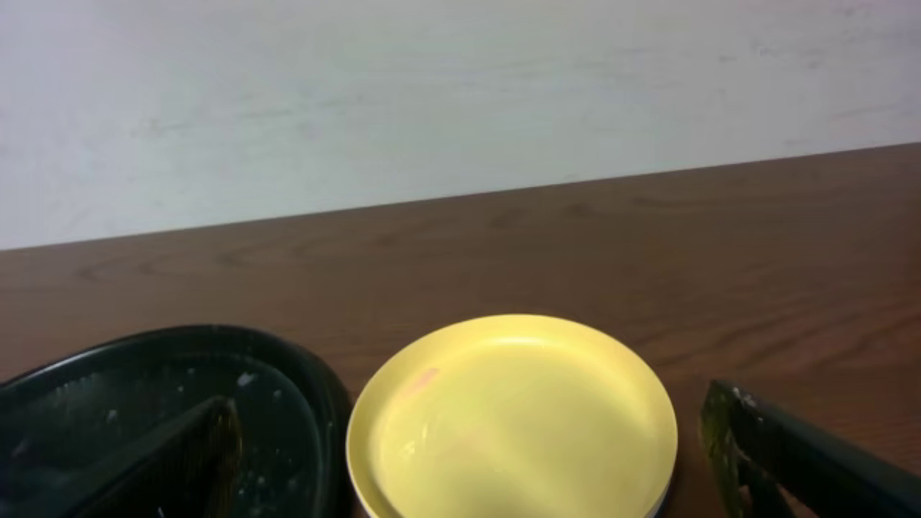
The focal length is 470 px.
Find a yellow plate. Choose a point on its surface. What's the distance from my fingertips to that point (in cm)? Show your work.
Where the fingertips would meet: at (455, 428), depth ≈ 9.5 cm
Yellow plate: at (513, 423), depth ≈ 28.9 cm
Ahead = object depth − fingertip depth = 28.9 − 9.5 = 19.4 cm
Right of the fingertips ≈ 3.5 cm
Down from the fingertips ≈ 6.9 cm
Straight-line distance = √(ahead² + right² + down²) = √(19.4² + 3.5² + 6.9²) = 20.9 cm
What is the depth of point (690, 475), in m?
0.251
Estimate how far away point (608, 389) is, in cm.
29.6
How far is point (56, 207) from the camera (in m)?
0.650
